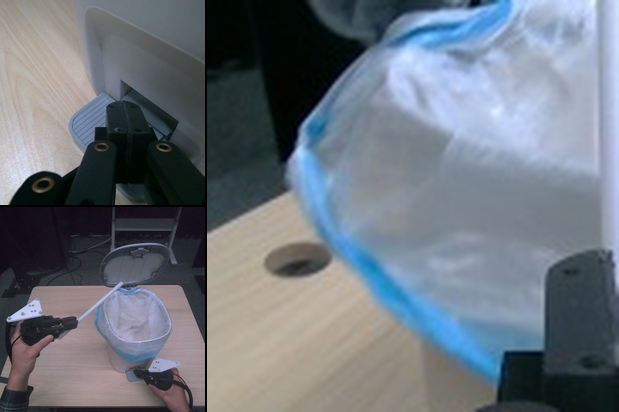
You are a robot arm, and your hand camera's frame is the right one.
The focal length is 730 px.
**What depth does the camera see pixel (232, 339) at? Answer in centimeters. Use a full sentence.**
Along the camera's viewing axis, pixel (232, 339) is 51.6 centimeters out.

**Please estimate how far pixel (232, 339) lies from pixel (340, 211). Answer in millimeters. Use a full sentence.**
The distance of pixel (232, 339) from pixel (340, 211) is about 297 millimeters.

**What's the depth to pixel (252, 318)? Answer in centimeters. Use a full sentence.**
The distance between the lens and pixel (252, 318) is 53.4 centimeters.

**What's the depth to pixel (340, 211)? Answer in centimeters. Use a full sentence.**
Pixel (340, 211) has a depth from the camera of 24.8 centimeters.

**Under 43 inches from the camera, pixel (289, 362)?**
yes

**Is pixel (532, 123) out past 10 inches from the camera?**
yes

